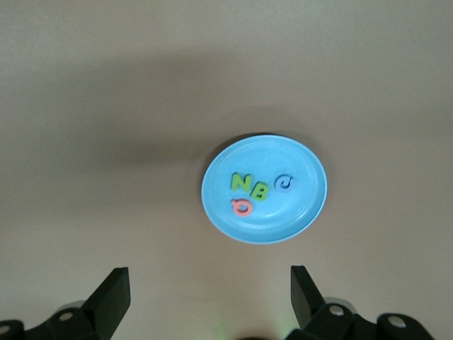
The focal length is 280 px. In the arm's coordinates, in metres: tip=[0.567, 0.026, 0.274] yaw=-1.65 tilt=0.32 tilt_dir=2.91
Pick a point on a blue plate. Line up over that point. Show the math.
Blue plate: at (265, 185)
Spot straight below the gripper: (228, 133)
Error right in the picture ≈ 0.060 m
Error up in the picture ≈ -0.086 m
Picture right, in the arm's axes = (cos(yaw), sin(yaw)) = (cos(-1.65), sin(-1.65)) = (-0.079, -0.997)
Picture up, in the arm's axes = (-sin(yaw), cos(yaw)) = (0.997, -0.079)
Move = error right * picture right + error up * picture up = 0.060 * (-0.079, -0.997) + (-0.086) * (0.997, -0.079) = (-0.090, -0.053) m
Goal = tip + move = (0.567, 0.026) + (-0.090, -0.053) = (0.477, -0.027) m
Distance to move = sqrt((-0.090)^2 + (-0.053)^2) = 0.104 m
Lined up to begin with (within 0.02 m)? 0.104 >= 0.02, so no
